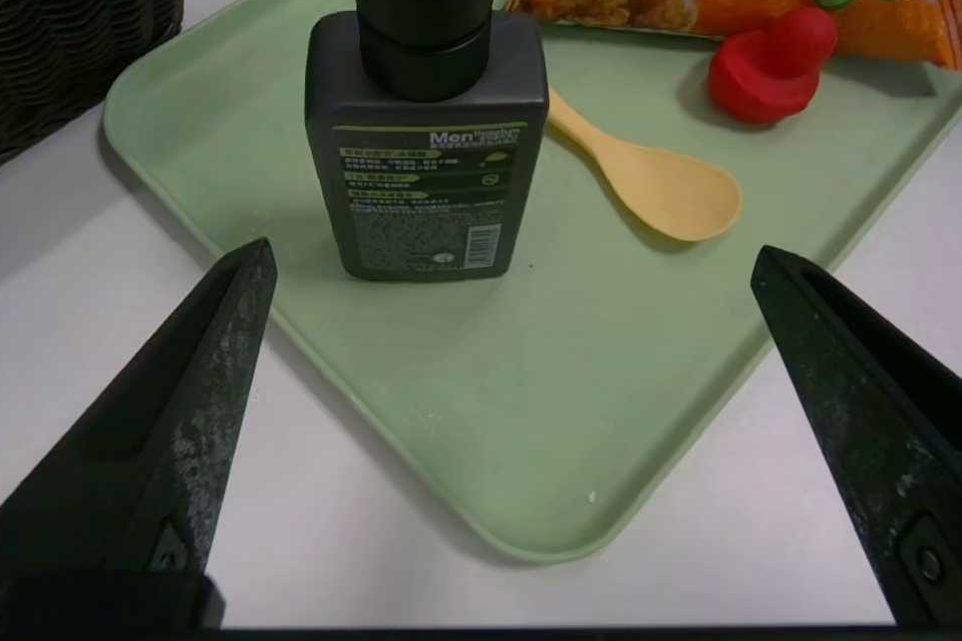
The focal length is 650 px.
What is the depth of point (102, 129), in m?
0.276
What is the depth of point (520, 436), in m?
0.227
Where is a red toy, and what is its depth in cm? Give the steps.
Pixel: (768, 61)
Opposite edges: (760, 30), (796, 114)
Apparent size = √((796 − 760)² + (114 − 30)²) = 91 px
Actual size ≈ 4.0 cm
Depth = focal length × actual size ÷ apparent size = 650 × 4.0 ÷ 91 = 28.6 cm
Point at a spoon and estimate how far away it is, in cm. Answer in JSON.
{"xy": [679, 190], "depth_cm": 26.4}
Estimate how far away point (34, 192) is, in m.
0.262
